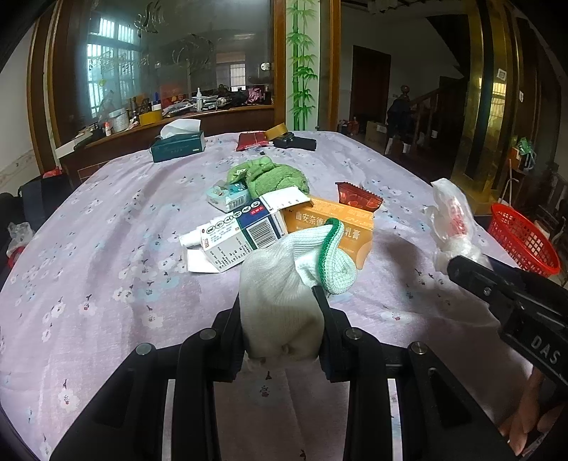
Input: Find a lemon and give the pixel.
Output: I'd need a view that shows the lemon, and this one doesn't.
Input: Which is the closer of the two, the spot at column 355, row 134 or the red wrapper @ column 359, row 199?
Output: In the comparison between the spot at column 355, row 134 and the red wrapper @ column 359, row 199, the closer to the camera is the red wrapper @ column 359, row 199.
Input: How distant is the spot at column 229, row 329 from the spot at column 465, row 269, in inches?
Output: Measured in 3D, the distance from the spot at column 465, row 269 to the spot at column 229, row 329 is 5.7 inches.
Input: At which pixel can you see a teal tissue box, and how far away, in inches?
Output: column 178, row 144, 19.3 inches
